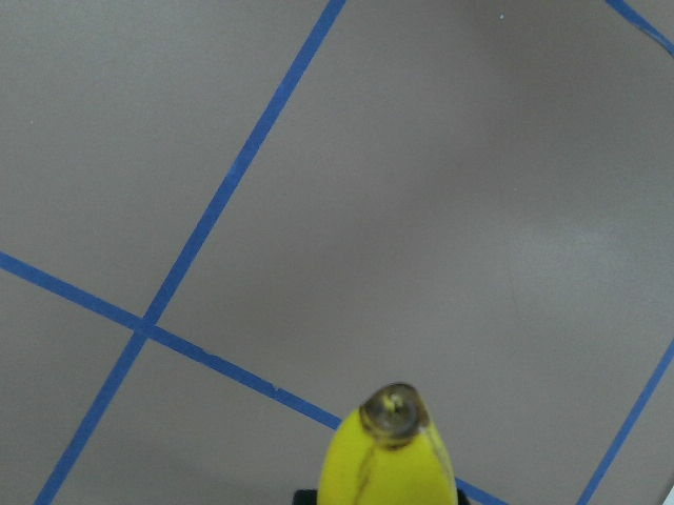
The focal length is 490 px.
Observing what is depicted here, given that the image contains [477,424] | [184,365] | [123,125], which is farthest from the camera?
[477,424]

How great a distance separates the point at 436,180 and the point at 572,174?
11.5 cm

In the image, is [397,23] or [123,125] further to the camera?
[397,23]

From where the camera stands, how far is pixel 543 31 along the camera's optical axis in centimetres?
37.0

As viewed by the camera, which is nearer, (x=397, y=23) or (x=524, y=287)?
(x=397, y=23)

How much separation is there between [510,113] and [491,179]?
0.172 ft

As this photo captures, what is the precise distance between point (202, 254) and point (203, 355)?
7.3cm

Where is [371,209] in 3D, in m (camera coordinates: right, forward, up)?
(0.025, 0.361, 0.030)

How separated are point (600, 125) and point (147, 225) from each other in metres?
0.35

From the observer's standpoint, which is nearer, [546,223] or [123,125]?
[123,125]

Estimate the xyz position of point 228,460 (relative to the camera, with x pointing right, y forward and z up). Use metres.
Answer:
(-0.081, 0.361, -0.156)

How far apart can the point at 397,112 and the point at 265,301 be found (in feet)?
0.55

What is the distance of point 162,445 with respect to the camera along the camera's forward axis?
35.0 cm

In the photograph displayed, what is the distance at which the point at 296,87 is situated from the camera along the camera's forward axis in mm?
341

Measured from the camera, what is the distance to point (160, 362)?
13.53 inches

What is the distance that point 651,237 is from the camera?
0.41 meters

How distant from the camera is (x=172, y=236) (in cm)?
33.6

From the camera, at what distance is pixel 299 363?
363 millimetres

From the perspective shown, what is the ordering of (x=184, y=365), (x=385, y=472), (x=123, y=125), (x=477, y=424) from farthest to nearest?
(x=477, y=424), (x=184, y=365), (x=123, y=125), (x=385, y=472)

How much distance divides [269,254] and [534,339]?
22.8 cm

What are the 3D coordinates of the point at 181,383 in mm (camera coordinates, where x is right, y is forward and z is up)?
(-112, 348, -95)

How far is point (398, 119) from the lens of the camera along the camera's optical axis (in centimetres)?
35.7

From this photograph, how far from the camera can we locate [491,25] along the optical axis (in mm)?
362
